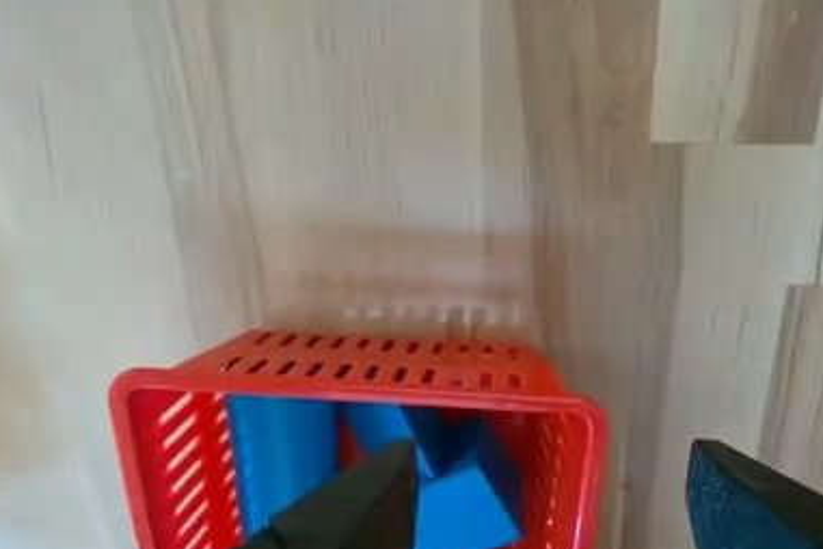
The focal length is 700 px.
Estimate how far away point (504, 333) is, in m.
0.218
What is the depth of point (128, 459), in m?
0.163
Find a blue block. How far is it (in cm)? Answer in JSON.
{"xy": [281, 426], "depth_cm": 19.3}
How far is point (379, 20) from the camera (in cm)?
18.0
